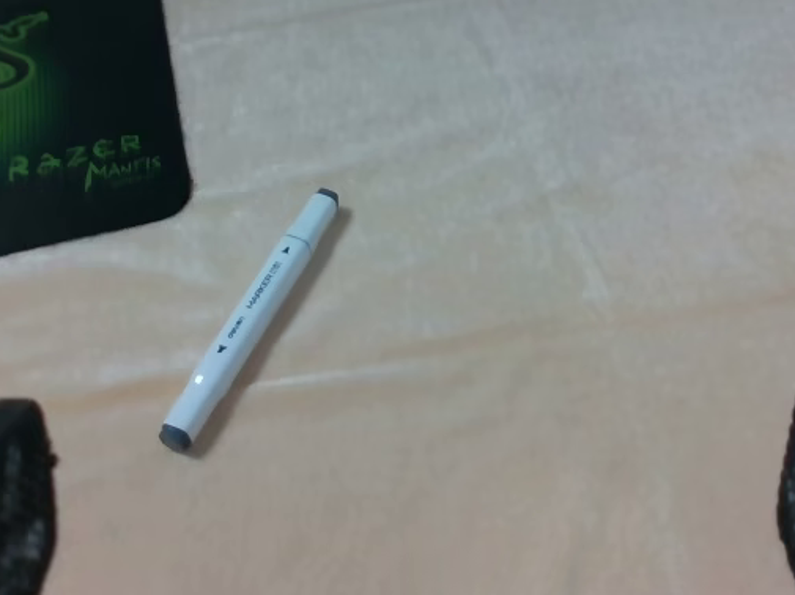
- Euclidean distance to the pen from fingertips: 302 mm
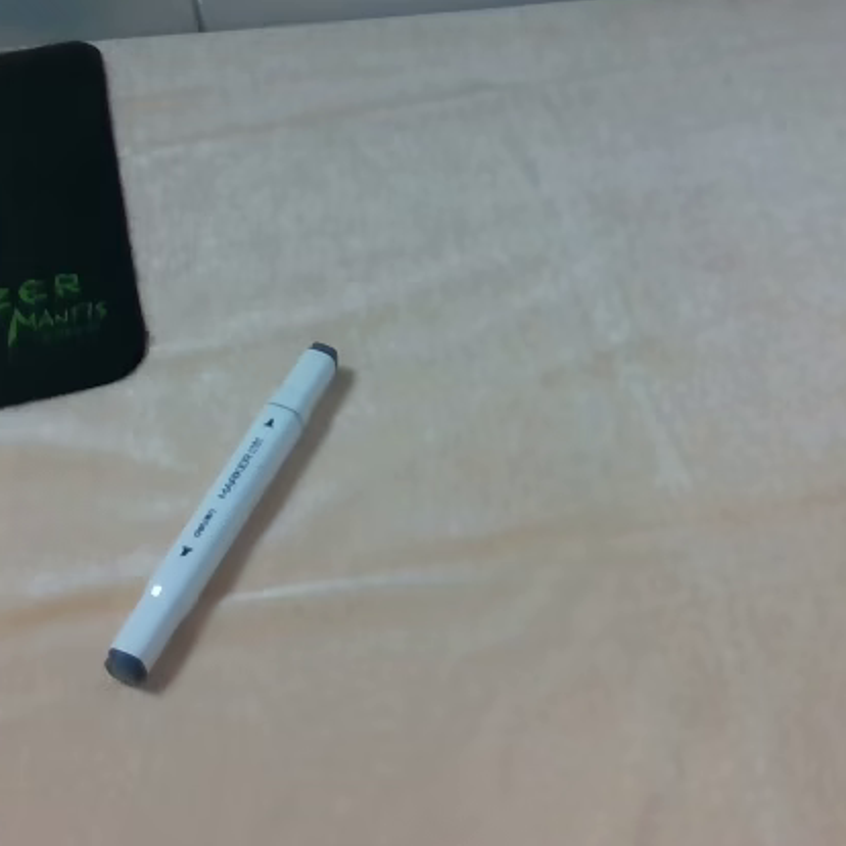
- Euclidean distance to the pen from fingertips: 298 mm
